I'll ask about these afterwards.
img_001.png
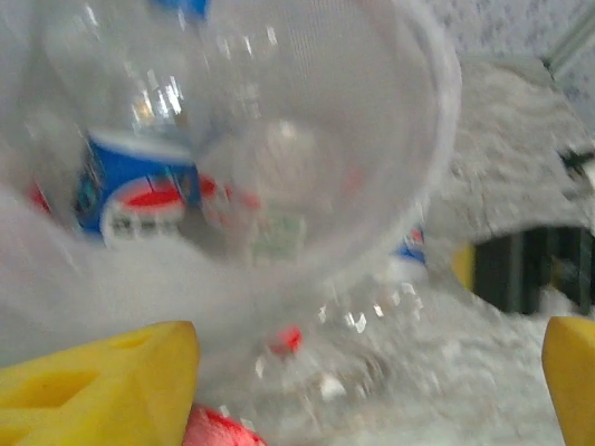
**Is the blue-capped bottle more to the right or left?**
left

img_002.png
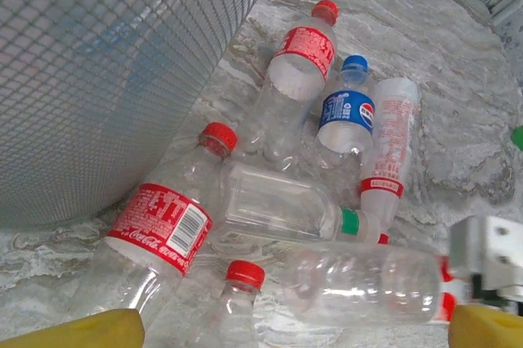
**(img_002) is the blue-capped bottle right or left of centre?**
right

